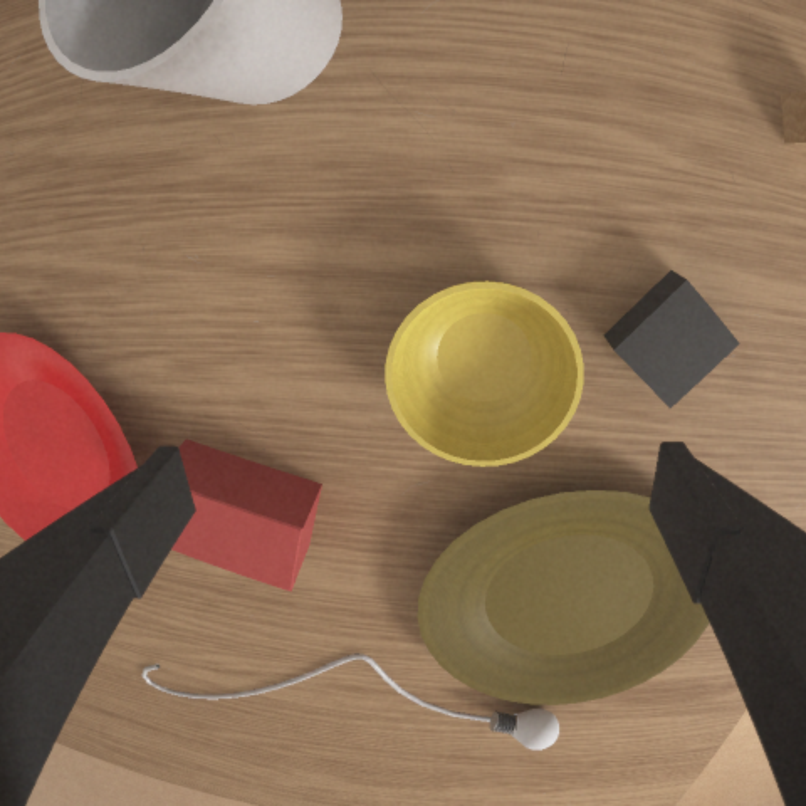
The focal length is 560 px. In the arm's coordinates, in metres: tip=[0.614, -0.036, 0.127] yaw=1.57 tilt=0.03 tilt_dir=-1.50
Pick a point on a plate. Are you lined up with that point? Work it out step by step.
Plate: pixel (560, 600)
Spot straight below the gripper: (450, 296)
Gap right in the image: about 0.066 m
Gap up in the image: about -0.200 m
Image right, in the arm's axes = (cos(yaw), sin(yaw)) = (cos(1.57), sin(1.57)) = (0.001, 1.000)
Image up, in the arm's axes = (-sin(yaw), cos(yaw)) = (-1.000, 0.001)
Move = gap right * image right + gap up * image up = 0.066 * (0.001, 1.000) + (-0.200) * (-1.000, 0.001) = (0.200, 0.066) m
Goal = tip + move = (0.614, -0.036) + (0.200, 0.066) = (0.814, 0.030) m
Distance to move = sqrt(0.200^2 + 0.066^2) = 0.211 m
Lined up (within 0.02 m)? 0.211 >= 0.02, so no
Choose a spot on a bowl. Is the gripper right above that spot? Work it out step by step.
Bowl: pixel (484, 373)
Spot straight below the gripper: (450, 296)
Gap right in the image: about 0.016 m
Gap up in the image: about -0.044 m
Image right, in the arm's axes = (cos(yaw), sin(yaw)) = (cos(1.57), sin(1.57)) = (0.001, 1.000)
Image up, in the arm's axes = (-sin(yaw), cos(yaw)) = (-1.000, 0.001)
Move = gap right * image right + gap up * image up = 0.016 * (0.001, 1.000) + (-0.044) * (-1.000, 0.001) = (0.044, 0.016) m
Goal = tip + move = (0.614, -0.036) + (0.044, 0.016) = (0.658, -0.020) m
Distance to move = sqrt(0.044^2 + 0.016^2) = 0.047 m
Lined up (within 0.02 m)? 0.047 >= 0.02, so no
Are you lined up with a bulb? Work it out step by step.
Bulb: pixel (528, 727)
Spot straight below the gripper: (450, 296)
Gap right in the image: about 0.052 m
Gap up in the image: about -0.322 m
Image right, in the arm's axes = (cos(yaw), sin(yaw)) = (cos(1.57), sin(1.57)) = (0.001, 1.000)
Image up, in the arm's axes = (-sin(yaw), cos(yaw)) = (-1.000, 0.001)
Move = gap right * image right + gap up * image up = 0.052 * (0.001, 1.000) + (-0.322) * (-1.000, 0.001) = (0.322, 0.052) m
Goal = tip + move = (0.614, -0.036) + (0.322, 0.052) = (0.936, 0.016) m
Distance to move = sqrt(0.322^2 + 0.052^2) = 0.326 m
Lined up (within 0.02 m)? 0.326 >= 0.02, so no
